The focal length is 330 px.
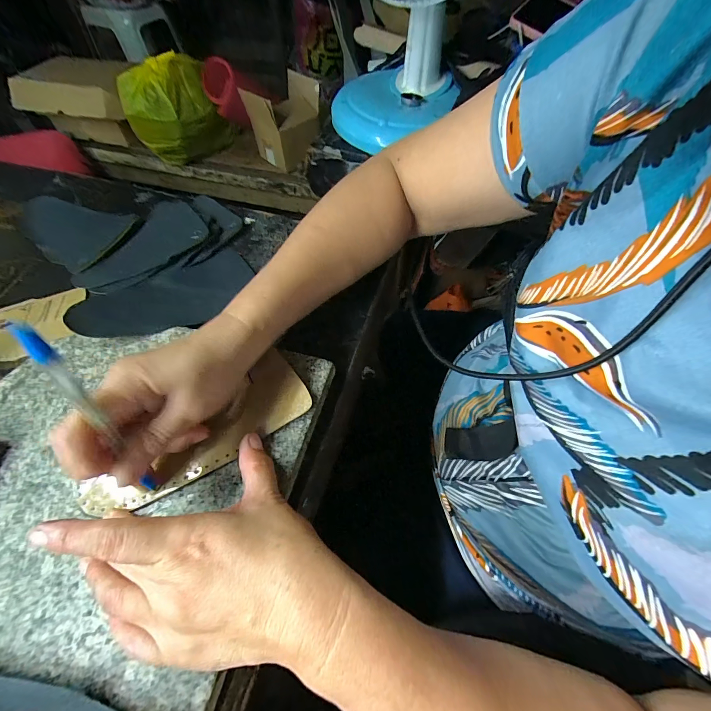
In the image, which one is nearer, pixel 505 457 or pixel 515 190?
pixel 515 190

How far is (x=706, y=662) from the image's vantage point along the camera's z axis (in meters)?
0.156

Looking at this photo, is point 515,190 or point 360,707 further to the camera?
point 515,190

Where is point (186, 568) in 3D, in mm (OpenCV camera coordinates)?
(-86, 109, 169)

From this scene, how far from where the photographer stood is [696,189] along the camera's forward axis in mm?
152

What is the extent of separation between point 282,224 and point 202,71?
79.7 centimetres

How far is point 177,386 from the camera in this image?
199 millimetres

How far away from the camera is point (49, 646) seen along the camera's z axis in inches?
7.47

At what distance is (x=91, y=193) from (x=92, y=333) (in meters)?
0.290

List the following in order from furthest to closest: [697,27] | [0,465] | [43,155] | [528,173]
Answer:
1. [43,155]
2. [0,465]
3. [528,173]
4. [697,27]

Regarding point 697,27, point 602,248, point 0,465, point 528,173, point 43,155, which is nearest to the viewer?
point 697,27

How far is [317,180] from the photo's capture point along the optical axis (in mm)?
679

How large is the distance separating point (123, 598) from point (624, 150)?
35.4cm

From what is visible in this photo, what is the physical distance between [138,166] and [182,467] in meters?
1.224

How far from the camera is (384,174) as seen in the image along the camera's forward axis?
0.931 ft

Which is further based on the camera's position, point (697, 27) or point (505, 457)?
point (505, 457)

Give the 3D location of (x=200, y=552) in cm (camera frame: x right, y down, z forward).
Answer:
(-8.0, 10.2, 17.1)

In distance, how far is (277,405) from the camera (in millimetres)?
257

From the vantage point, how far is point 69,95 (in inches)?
36.07

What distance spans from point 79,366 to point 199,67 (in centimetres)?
95.5

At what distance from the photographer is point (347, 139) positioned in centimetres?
62.9

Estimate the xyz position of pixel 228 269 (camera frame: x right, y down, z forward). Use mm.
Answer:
(-138, -94, 361)

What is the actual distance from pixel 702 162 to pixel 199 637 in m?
0.330
